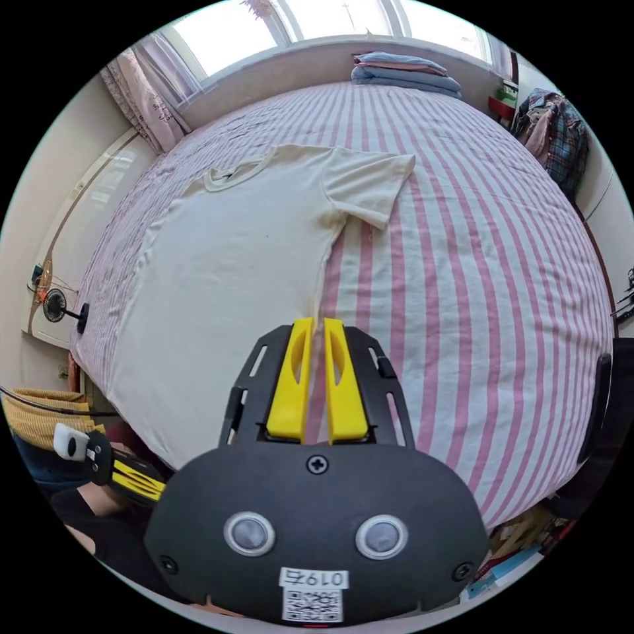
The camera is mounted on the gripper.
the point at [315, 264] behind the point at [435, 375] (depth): 6.9 cm
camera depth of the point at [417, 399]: 18.6 cm
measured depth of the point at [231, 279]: 29.1 cm
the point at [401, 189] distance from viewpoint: 26.5 cm
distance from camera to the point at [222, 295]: 28.7 cm
